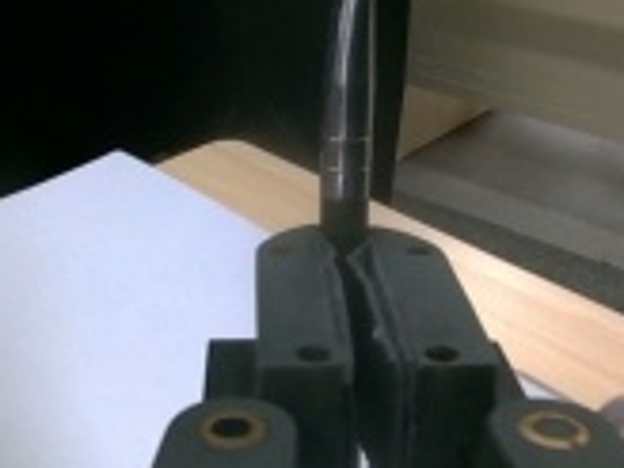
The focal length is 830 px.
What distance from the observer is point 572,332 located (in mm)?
447

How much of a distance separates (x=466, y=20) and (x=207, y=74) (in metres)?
0.733

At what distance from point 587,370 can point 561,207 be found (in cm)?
143.6

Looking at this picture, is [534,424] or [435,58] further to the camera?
[435,58]

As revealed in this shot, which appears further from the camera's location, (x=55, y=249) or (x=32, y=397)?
(x=55, y=249)

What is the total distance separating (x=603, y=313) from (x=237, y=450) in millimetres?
430

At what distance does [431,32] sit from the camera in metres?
1.718

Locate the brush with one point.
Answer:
(348, 58)

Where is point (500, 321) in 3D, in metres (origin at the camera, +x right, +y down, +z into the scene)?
(0.103, 0.048, 0.458)

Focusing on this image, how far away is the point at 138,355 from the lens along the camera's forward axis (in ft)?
1.366

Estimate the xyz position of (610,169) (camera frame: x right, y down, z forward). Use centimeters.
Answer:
(67.4, -14.6, 190.7)

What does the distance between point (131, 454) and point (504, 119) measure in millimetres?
1944

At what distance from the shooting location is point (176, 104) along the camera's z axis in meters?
1.073

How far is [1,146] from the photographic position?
0.891 m

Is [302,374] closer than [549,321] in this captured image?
Yes

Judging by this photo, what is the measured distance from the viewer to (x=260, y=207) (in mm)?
583

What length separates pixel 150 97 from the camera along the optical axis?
1032mm

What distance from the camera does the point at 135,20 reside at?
0.981 metres
